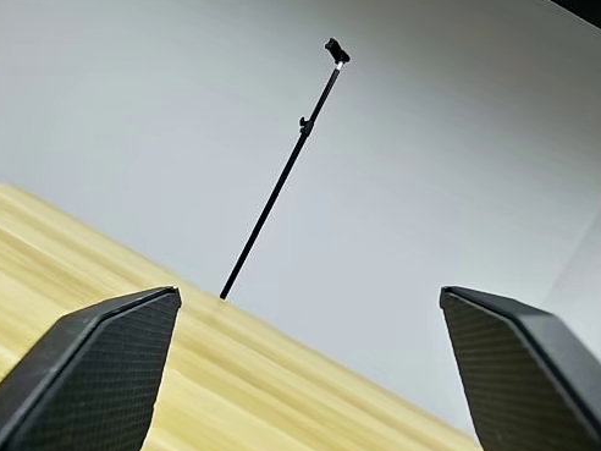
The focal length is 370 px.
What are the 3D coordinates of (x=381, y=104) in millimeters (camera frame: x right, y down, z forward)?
(326, -476, 1543)

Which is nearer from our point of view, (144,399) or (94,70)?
(144,399)

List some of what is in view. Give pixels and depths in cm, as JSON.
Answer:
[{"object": "thin stand", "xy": [286, 171], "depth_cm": 93.1}, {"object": "white wall", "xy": [477, 142], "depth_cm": 150.2}]

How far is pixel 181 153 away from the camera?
5.294 feet

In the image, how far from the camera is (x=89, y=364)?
6.3 centimetres

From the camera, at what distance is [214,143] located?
1598 millimetres

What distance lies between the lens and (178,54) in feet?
5.299

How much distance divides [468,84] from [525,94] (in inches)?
8.83

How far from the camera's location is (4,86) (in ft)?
5.598

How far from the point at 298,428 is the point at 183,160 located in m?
1.365

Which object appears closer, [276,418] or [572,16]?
[276,418]

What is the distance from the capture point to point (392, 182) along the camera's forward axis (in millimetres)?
1537

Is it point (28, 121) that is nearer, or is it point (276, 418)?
point (276, 418)

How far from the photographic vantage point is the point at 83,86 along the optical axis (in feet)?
5.443

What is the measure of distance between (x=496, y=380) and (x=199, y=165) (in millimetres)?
1625

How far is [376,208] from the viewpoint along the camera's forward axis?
154.2cm

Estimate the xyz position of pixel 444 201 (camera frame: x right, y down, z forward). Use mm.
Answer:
(587, -98, 1515)

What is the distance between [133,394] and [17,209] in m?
0.845
